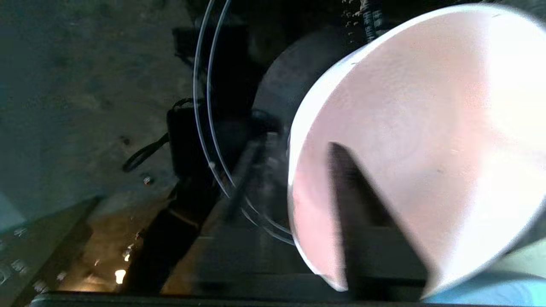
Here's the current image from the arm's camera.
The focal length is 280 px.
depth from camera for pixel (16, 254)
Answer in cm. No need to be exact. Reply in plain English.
From the lens, pixel (16, 254) is about 14 centimetres away.
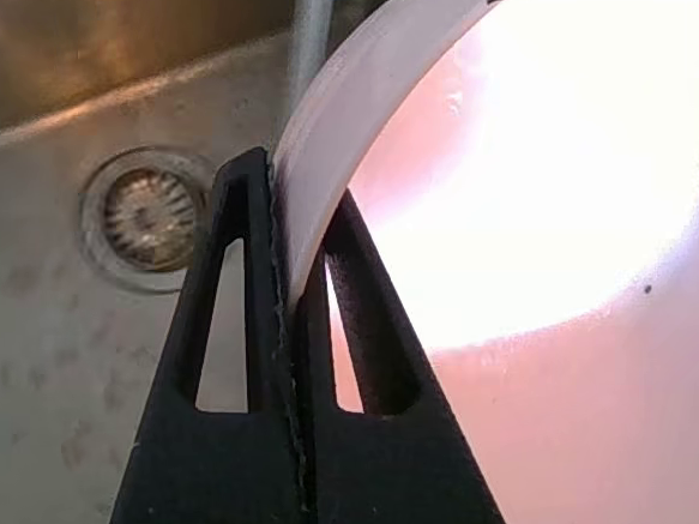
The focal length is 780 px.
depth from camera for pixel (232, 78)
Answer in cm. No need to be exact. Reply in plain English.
From the lens, pixel (232, 78) is about 60 centimetres away.
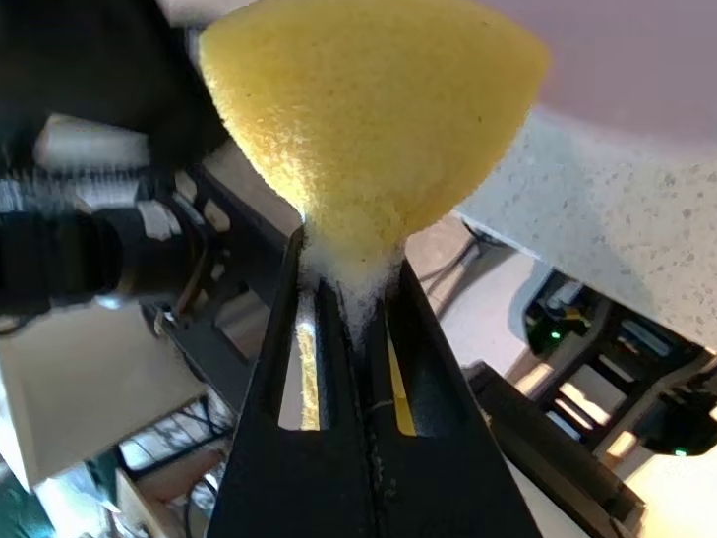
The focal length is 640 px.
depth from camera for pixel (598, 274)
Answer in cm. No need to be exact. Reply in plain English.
From the lens, pixel (598, 274) is about 32 centimetres away.
